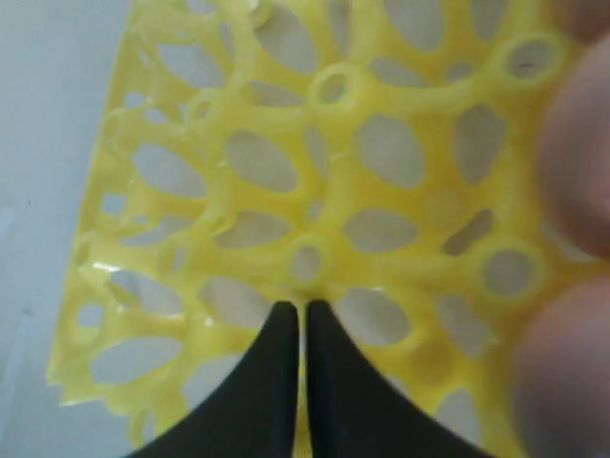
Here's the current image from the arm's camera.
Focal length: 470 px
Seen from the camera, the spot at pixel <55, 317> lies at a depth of 0.252 metres.
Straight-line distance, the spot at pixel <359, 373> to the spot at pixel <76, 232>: 0.218 metres.
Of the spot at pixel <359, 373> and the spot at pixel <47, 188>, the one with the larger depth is the spot at pixel <47, 188>.
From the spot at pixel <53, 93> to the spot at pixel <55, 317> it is 0.154 metres.
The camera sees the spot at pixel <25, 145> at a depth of 0.321 metres.
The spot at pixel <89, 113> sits 0.289 metres from the camera.
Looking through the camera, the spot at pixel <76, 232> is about 0.256 metres away.
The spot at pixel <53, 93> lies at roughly 0.318 metres from the camera.
